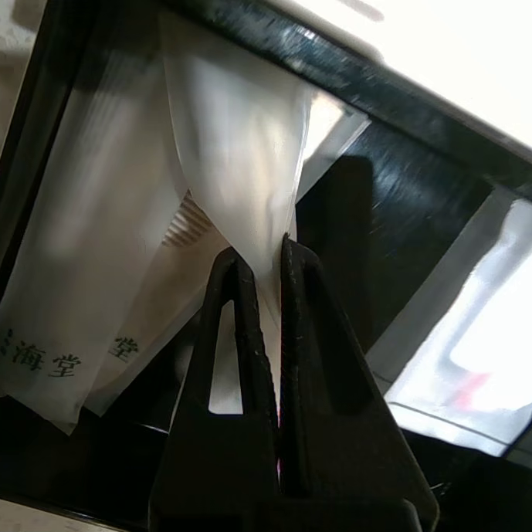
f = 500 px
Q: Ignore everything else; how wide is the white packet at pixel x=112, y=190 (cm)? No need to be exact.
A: 4 centimeters
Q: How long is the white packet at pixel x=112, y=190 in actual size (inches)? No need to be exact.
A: 4 inches
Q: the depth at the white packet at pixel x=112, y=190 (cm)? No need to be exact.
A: 14 centimeters
